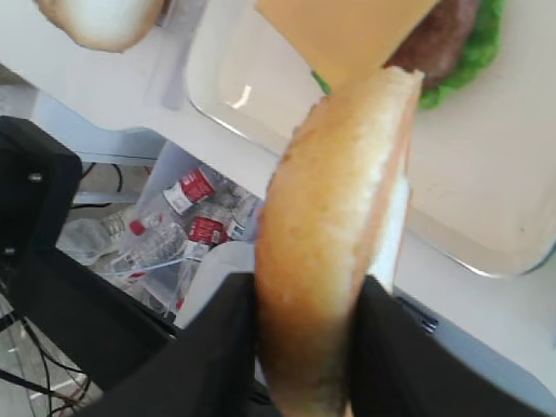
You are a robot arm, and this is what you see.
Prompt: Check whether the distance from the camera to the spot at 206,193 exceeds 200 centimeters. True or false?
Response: False

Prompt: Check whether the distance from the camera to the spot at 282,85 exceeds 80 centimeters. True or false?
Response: False

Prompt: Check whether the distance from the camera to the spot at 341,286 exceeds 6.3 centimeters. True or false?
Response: True

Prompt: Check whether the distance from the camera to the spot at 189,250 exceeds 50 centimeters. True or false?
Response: True

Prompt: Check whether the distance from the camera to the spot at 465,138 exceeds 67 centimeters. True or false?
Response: False

